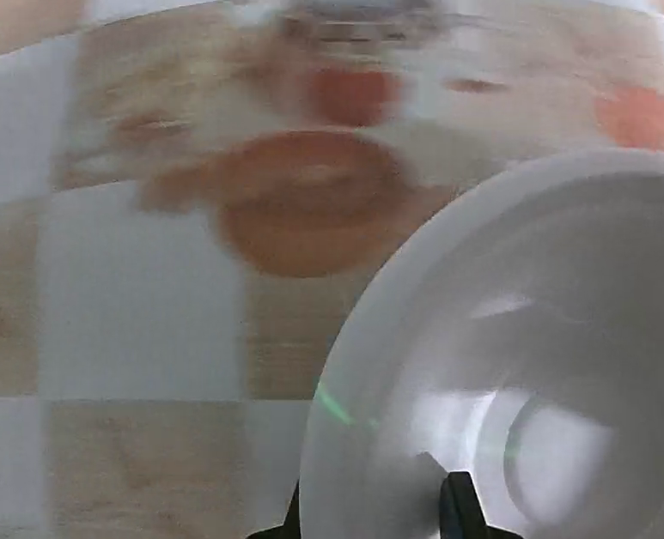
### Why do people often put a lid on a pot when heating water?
A lid keeps heat in, so the water boils sooner.

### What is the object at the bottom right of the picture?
A white bowl

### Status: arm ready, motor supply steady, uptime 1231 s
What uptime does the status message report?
1231 s

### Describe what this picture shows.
A slightly blurry close view shows a white bowl on a checked, printed surface, with the dark tips of a gripper at the bottom edge.

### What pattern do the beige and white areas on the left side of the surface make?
A checked pattern of squares

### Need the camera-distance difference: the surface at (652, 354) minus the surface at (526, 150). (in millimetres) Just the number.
-22

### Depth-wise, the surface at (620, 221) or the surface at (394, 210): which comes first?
surface at (620, 221)

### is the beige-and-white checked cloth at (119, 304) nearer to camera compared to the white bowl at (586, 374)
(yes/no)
No

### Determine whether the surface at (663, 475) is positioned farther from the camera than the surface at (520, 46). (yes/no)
No

